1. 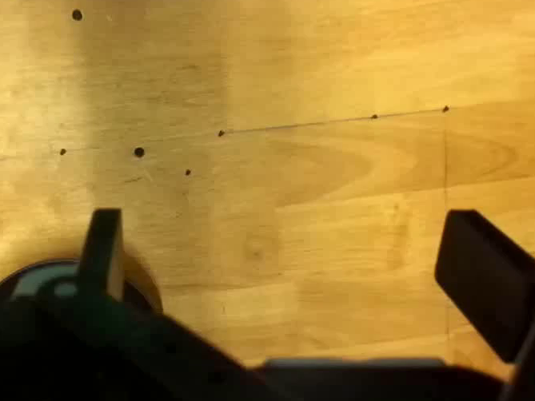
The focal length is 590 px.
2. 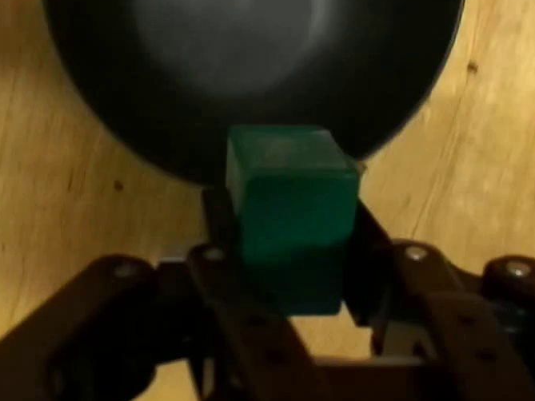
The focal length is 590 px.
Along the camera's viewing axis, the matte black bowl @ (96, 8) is 26.0 centimetres out.
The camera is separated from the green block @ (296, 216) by 14.0 centimetres.
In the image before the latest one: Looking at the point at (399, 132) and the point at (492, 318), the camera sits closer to the point at (492, 318).
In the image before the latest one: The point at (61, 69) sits 49.5 centimetres from the camera.
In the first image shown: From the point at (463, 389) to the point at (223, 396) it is 4.1 centimetres.
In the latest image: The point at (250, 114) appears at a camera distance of 29.7 centimetres.
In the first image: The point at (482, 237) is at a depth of 15.0 centimetres.
